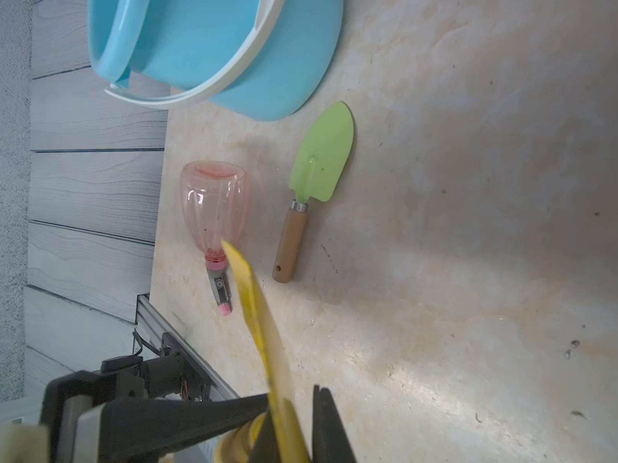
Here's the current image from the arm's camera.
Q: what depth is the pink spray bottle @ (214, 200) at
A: Close to 0.297 meters.
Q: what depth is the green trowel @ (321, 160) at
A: Close to 0.267 meters.
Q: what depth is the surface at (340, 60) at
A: Close to 0.270 meters.
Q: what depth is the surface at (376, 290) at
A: Close to 0.226 meters.
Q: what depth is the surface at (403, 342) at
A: Close to 0.208 meters.
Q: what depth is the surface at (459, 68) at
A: Close to 0.198 meters.
